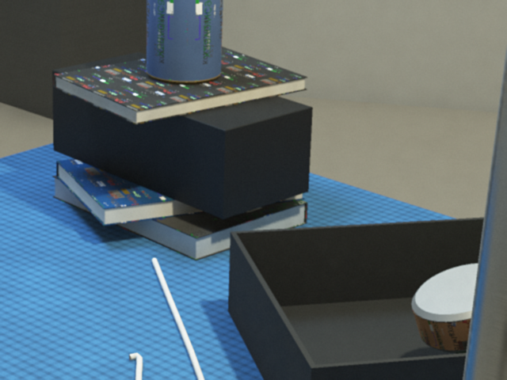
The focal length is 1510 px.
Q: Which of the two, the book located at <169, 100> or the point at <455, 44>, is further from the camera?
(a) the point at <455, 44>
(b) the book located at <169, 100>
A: a
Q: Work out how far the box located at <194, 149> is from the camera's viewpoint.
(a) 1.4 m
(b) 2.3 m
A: a
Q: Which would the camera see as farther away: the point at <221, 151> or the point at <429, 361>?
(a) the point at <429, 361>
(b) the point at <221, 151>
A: b
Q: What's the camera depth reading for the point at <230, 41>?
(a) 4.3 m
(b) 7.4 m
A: a
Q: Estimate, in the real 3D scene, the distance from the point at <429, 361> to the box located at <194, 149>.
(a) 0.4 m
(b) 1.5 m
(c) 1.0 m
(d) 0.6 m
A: a
